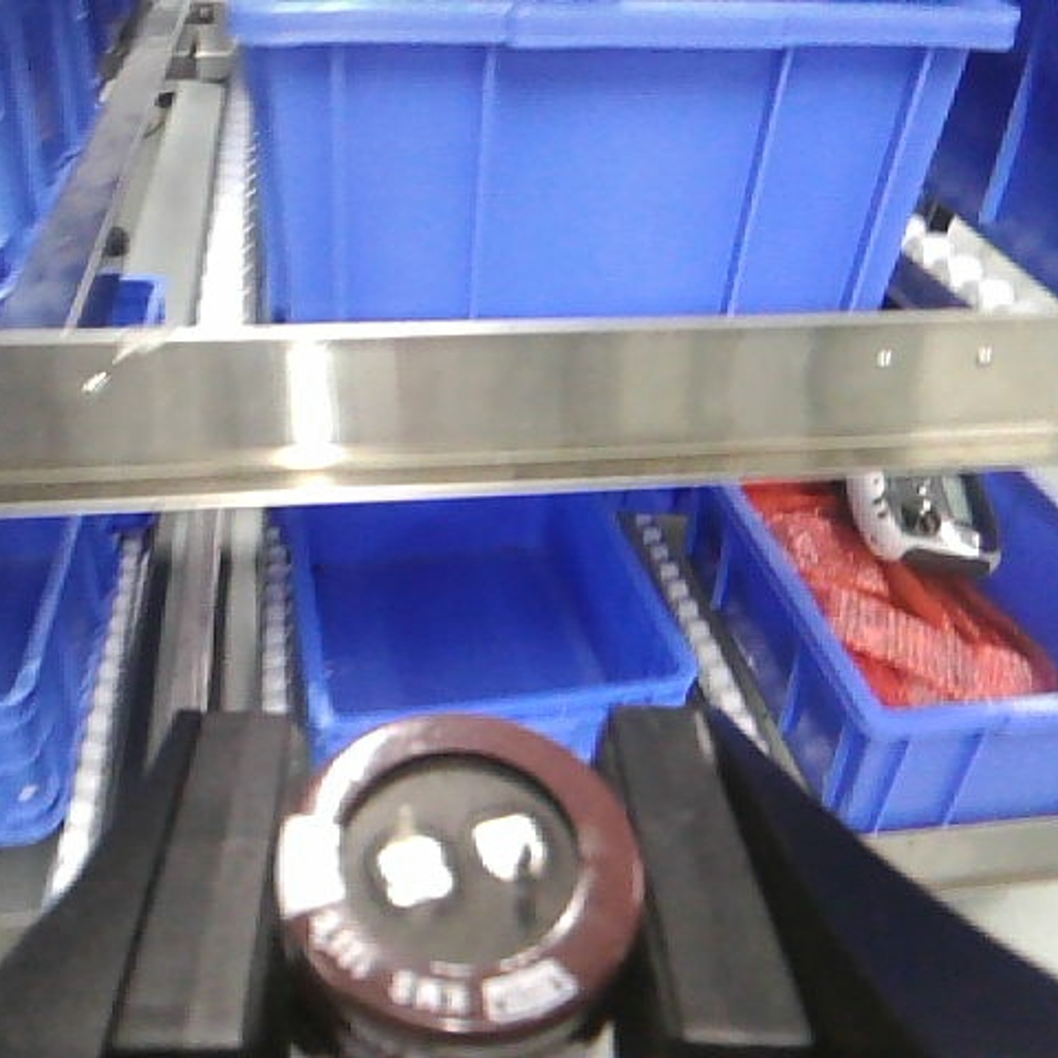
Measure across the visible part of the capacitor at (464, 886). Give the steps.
True size ≈ 2.9 cm
Endpoints: (276, 886), (644, 886)
Size in the image = 644 - 276 = 368 px
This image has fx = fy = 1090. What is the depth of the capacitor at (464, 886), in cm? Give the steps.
Depth = focal length × true size / size in the image = 1090 × 2.9 / 368 = 8.6 cm
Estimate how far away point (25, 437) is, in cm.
53.6
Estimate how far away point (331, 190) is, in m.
0.514
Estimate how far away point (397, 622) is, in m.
1.063
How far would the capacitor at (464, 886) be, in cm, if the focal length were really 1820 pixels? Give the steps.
Depth = focal length × true size / size in the image = 1820 × 2.9 / 368 = 14.3 cm
